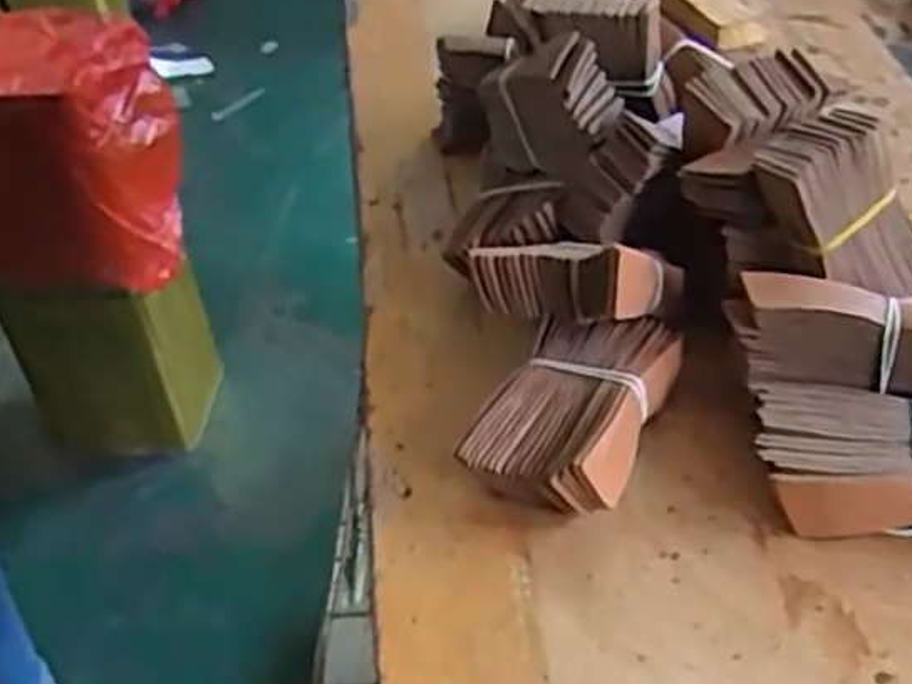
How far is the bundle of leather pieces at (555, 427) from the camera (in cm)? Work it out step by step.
Edges: (639, 318), (550, 510)
Actual span ≈ 10.3 cm
Span in pixels = sqrt((639 - 550)^2 + (510 - 318)^2) = 212 px
Focal length ≈ 1110 px
Distance = focal length * actual span / span in pixels = 1110 * 10.3 / 212 = 53.9 cm
